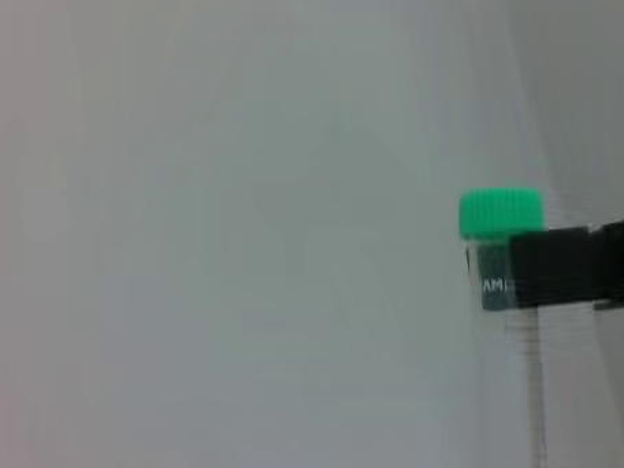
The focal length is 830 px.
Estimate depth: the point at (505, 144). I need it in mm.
The point at (505, 144) sits about 674 mm away.
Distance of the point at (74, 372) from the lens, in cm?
Depth: 34.7 cm.
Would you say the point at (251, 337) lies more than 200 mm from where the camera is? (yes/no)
Yes
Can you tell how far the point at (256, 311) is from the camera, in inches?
It's roughly 17.0 in from the lens.
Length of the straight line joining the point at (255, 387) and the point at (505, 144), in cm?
It comes to 34.8 cm.
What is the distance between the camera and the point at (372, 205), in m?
Depth: 0.527 m.
